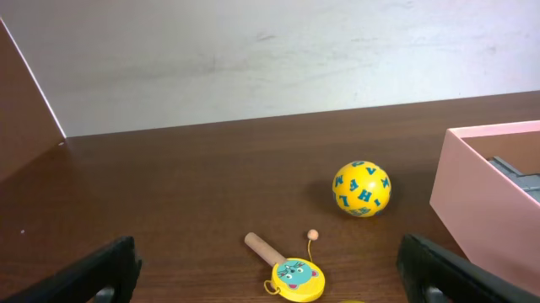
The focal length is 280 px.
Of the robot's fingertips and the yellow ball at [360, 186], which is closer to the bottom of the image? the robot's fingertips
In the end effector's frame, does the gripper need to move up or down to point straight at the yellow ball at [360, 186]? down
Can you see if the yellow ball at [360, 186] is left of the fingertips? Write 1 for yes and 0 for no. 0
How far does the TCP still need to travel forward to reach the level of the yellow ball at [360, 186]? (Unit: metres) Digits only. 0.194
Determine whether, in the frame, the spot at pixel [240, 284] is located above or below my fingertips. below
